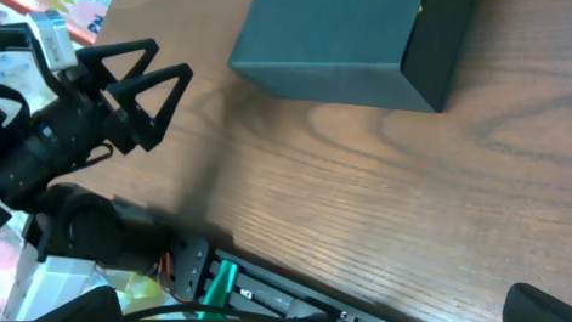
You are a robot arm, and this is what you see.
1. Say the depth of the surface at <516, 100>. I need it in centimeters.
~29.9 centimeters
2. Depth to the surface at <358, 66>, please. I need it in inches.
~11.7 inches
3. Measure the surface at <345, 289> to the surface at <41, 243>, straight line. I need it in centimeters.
~28.1 centimeters
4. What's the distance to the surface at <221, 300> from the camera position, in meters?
~0.401 meters
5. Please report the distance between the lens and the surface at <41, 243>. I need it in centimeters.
~37.0 centimeters
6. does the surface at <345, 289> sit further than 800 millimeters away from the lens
no
